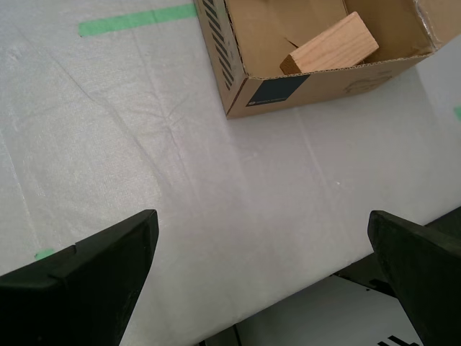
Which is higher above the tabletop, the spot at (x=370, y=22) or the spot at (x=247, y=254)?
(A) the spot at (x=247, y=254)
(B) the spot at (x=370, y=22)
B
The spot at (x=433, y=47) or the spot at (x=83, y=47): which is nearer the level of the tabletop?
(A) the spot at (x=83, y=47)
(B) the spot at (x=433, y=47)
A
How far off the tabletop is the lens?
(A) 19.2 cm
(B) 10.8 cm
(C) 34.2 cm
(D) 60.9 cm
C
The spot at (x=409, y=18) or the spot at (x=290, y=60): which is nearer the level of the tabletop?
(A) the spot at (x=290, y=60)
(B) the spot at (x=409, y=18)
A
